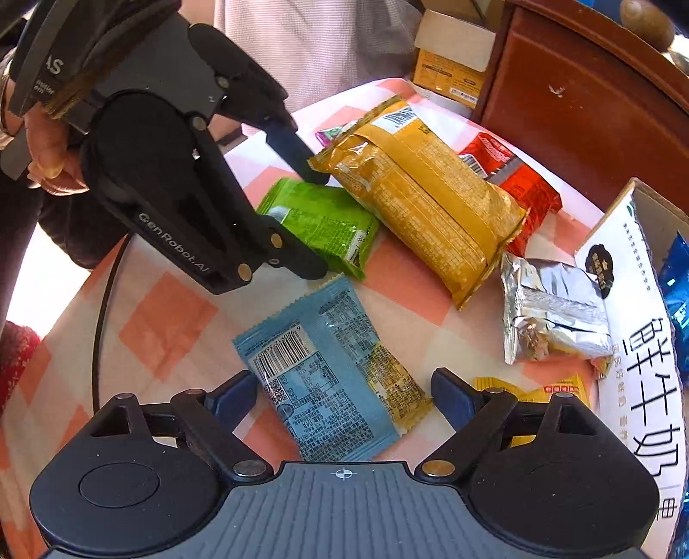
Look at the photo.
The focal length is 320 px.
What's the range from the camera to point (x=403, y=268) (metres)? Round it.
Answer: around 0.19m
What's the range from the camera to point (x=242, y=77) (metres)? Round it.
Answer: around 0.14m
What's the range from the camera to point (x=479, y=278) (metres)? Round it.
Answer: around 0.16m
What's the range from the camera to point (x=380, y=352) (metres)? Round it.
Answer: around 0.15m
